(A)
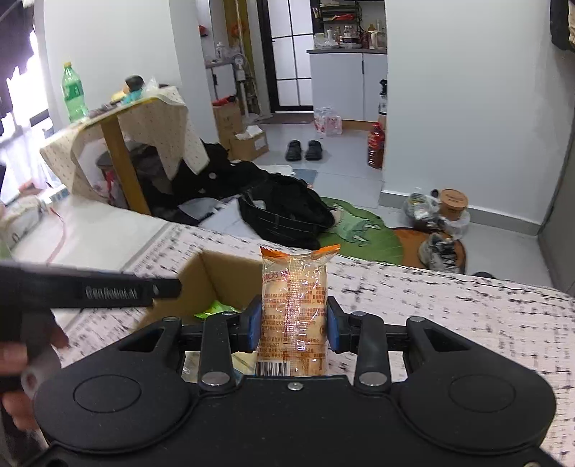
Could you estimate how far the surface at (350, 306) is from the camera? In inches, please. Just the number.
13.0
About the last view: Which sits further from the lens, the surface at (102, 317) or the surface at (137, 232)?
surface at (137, 232)
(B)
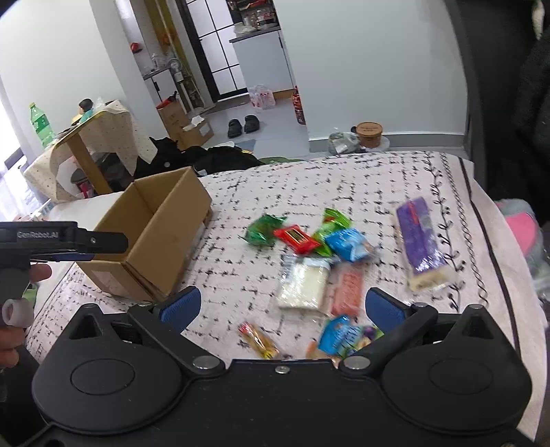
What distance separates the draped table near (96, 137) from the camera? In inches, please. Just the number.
43.9
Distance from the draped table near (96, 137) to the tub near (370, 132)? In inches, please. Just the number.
58.4
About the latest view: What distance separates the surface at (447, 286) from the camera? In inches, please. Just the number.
8.5
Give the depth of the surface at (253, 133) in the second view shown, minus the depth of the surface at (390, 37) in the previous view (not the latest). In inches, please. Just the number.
40.5
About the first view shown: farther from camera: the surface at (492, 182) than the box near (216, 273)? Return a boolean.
True
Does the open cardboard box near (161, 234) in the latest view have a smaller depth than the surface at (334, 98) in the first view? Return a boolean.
True
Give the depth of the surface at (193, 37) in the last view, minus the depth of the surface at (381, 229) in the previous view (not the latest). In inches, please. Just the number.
48.4
